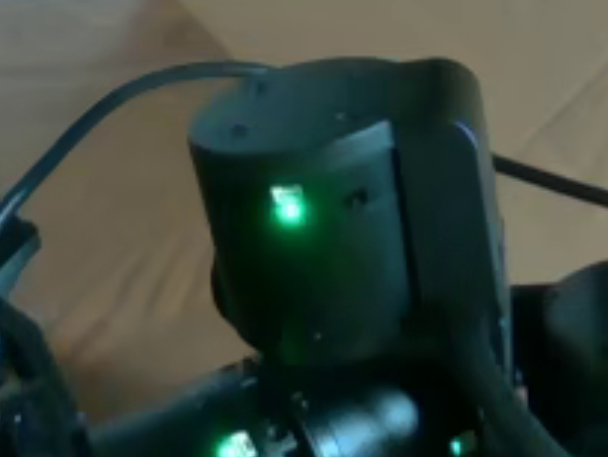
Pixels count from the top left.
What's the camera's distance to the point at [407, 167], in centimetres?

21.5 cm.

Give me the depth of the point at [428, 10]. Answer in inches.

36.9 in.

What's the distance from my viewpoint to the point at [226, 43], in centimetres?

104.3 cm.

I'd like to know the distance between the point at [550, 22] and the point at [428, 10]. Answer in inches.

4.3 in.

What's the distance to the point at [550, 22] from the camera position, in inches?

35.3 in.

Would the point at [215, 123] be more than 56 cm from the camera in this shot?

No.

